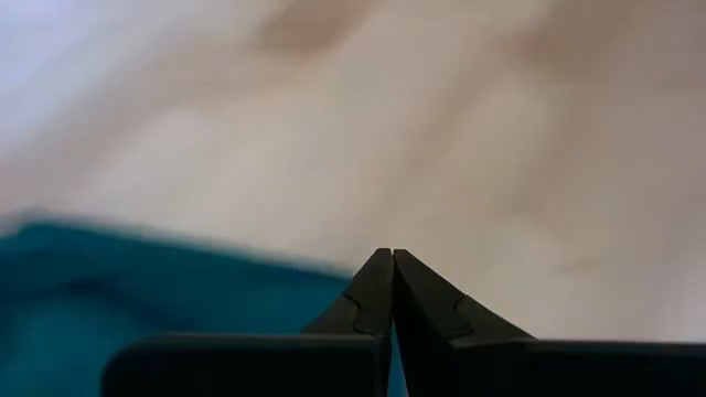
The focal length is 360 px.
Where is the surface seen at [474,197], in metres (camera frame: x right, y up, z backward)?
(0.065, 0.002, -0.195)

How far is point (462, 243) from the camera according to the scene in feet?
0.609

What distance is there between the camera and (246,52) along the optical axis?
219mm

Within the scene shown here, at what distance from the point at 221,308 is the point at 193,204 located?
0.057 metres

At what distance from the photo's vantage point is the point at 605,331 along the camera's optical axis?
0.575 feet

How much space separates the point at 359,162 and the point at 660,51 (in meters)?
0.230

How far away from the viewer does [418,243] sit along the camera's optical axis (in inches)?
7.24

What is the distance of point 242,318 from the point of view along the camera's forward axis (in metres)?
0.156

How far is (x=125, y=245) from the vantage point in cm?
16.9

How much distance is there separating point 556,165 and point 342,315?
0.190 meters

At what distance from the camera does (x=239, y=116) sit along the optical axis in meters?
0.203

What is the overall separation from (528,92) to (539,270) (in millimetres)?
113

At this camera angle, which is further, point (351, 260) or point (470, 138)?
point (470, 138)

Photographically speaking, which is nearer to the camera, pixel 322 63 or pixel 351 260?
pixel 351 260

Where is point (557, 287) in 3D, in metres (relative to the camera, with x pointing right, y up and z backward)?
(0.103, -0.043, -0.181)

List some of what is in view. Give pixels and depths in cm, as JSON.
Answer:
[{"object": "towel", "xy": [134, 298], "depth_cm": 15.8}]

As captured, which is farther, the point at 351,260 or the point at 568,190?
the point at 568,190

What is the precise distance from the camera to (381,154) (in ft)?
0.656
